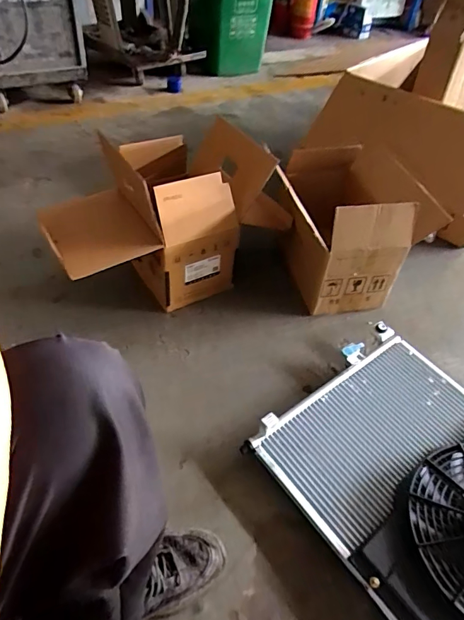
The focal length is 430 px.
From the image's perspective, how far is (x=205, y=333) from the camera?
37.96 inches

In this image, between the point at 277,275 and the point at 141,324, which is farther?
the point at 277,275

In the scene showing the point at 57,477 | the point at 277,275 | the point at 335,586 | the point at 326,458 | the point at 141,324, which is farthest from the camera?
the point at 277,275

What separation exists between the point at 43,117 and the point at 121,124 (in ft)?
1.01

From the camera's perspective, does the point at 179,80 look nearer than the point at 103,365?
No

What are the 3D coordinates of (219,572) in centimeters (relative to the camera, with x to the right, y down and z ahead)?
(-1.8, 39.0, 64.2)

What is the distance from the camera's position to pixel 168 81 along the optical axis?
1835 mm

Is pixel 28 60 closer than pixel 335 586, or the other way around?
pixel 335 586

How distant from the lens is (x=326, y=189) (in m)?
1.11

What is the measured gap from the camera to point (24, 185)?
51.91 inches

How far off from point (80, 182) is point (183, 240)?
630 mm

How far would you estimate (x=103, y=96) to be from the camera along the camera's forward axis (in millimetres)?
1726

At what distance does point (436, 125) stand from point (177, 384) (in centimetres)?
88.4

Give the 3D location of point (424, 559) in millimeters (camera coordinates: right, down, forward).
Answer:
(283, 367, 635)

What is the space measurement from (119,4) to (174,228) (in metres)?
1.64

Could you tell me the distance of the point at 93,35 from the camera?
6.316 feet

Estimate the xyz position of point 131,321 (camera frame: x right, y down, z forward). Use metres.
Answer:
(-0.229, 0.027, 0.983)

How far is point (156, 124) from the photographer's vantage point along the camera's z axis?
1716 millimetres

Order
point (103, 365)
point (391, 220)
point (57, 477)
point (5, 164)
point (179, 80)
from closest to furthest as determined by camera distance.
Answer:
point (57, 477)
point (103, 365)
point (391, 220)
point (5, 164)
point (179, 80)

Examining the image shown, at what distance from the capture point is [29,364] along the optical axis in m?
0.31

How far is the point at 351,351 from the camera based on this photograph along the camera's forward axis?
896mm

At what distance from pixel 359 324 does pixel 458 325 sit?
0.24 meters

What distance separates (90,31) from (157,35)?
1.307 ft
